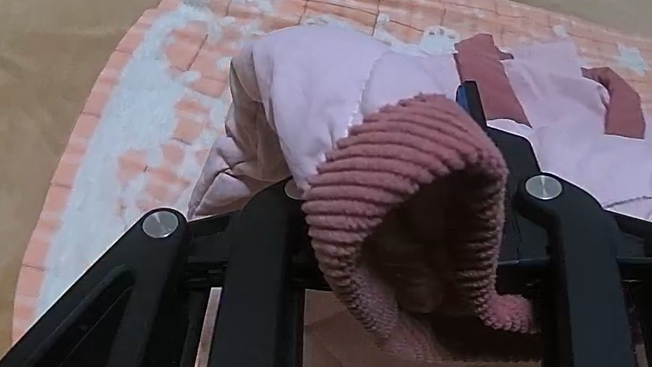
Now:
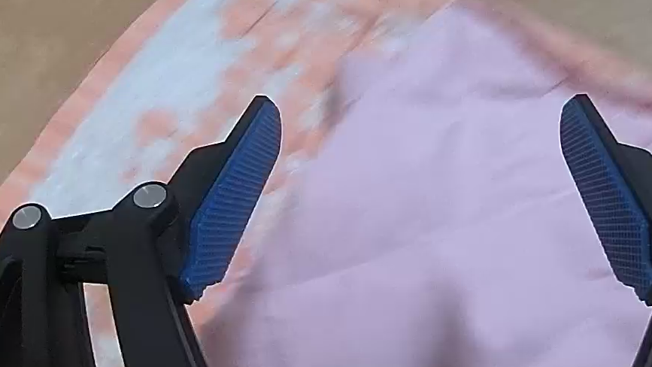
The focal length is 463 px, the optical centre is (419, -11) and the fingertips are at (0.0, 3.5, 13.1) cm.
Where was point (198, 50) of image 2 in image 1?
[153, 91]
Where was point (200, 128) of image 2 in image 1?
[165, 159]
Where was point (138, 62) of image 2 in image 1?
[108, 113]
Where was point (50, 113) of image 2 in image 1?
[50, 173]
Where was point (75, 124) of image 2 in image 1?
[72, 178]
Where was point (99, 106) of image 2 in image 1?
[86, 158]
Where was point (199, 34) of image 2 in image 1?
[151, 76]
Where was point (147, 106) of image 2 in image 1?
[122, 150]
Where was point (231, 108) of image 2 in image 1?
[188, 137]
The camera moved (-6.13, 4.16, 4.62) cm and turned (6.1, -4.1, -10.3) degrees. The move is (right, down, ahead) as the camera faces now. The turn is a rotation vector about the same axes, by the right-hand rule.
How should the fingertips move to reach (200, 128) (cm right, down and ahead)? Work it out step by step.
Match in image 1: (165, 159)
Lens distortion: too large to triangulate
Depth ≈ 27.0 cm
Right of the camera ≈ -14.4 cm
Down from the camera ≈ 9.1 cm
Offset = (right, down, depth) − fingertips = (-14.4, 9.1, 27.0) − (0.0, 3.5, 13.1) = (-14.4, 5.6, 13.9) cm
Would the fingertips close on that exact spot? no
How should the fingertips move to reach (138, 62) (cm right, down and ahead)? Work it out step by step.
Match in image 1: (108, 113)
Lens distortion: too large to triangulate
Depth ≈ 28.6 cm
Right of the camera ≈ -20.2 cm
Down from the camera ≈ 5.2 cm
Offset = (right, down, depth) − fingertips = (-20.2, 5.2, 28.6) − (0.0, 3.5, 13.1) = (-20.2, 1.7, 15.5) cm
Would the fingertips close on that exact spot? no
